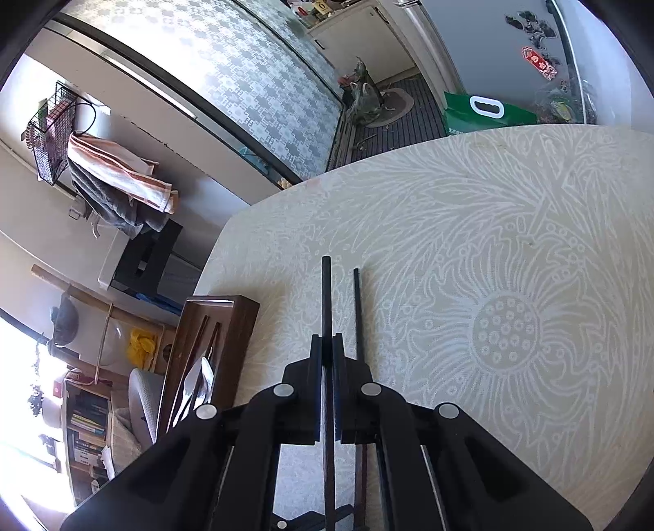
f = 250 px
Operator: What's the length of the vector from pixel (207,177) to pixel (296,96)?
(a) 27 cm
(b) 39 cm
(c) 81 cm
(d) 56 cm
Robot: (c) 81 cm
Operator: Please estimate how far pixel (497,308) lies from pixel (170,315).
(a) 19 cm
(b) 37 cm
(c) 73 cm
(d) 144 cm
Robot: (d) 144 cm
Operator: Along the viewing direction, how far away is pixel (296,96)?
(a) 107 cm
(b) 167 cm
Robot: (a) 107 cm
